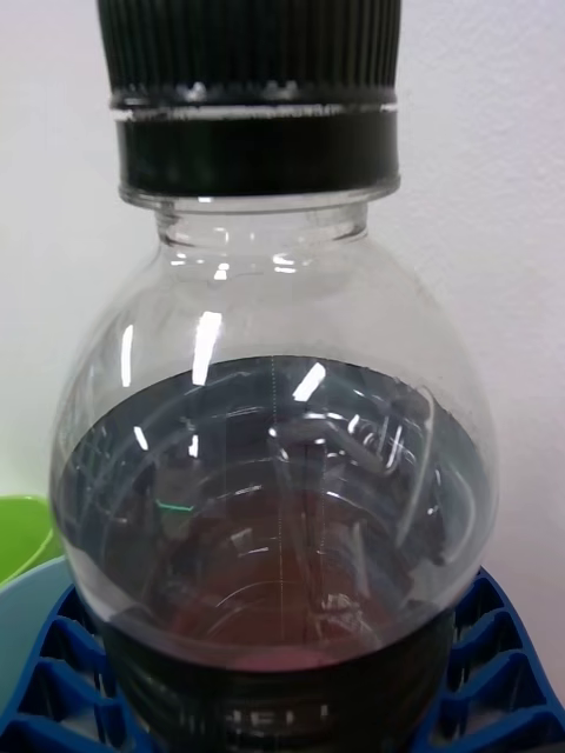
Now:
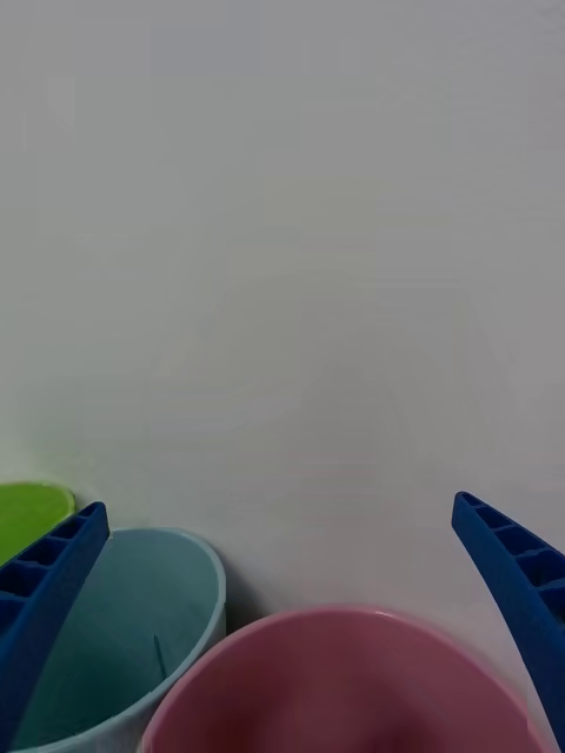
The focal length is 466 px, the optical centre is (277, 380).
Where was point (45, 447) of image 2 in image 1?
[24, 462]
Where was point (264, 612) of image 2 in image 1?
hidden
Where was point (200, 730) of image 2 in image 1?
out of view
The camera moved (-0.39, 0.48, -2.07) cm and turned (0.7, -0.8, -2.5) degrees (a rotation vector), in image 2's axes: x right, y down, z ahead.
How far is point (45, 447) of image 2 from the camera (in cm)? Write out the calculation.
Match in image 1: (24, 462)
Lens distortion: small
Without the rotation = (24, 462) rotated by (-0.7, 0.8, 2.5) degrees = (28, 456)
Shift in x = 28 - 45 = -17 px
Pixels from centre = 28 - 277 = -249 px
Depth = (focal length * move right - pixels from centre * move ahead) / shift = (466 * (-0.39) - (-249) * (-2.07)) / (-17) = (-181.74 - 515.43) / (-17) = -697.17 / (-17) = 41.0 cm
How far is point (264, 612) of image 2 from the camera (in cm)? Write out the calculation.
Match in image 1: hidden, so can't triangulate
Depth by eye: about 31.6 cm
